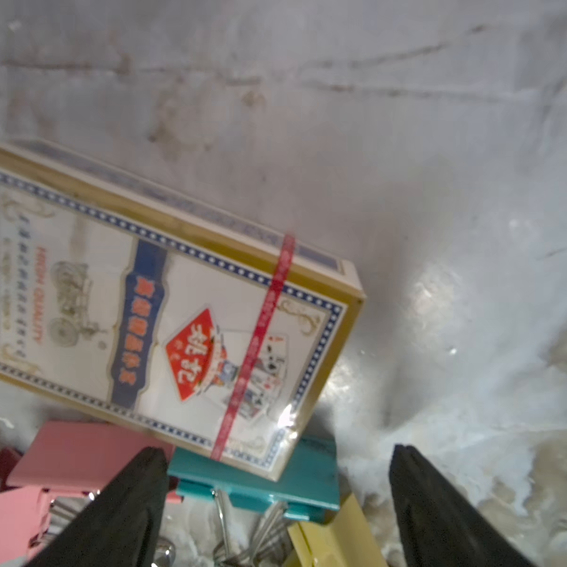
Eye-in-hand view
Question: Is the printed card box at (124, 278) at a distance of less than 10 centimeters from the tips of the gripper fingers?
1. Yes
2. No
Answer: 1.

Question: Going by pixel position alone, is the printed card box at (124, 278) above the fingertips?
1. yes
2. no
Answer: 1.

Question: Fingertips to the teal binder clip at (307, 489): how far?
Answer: 0.010 meters

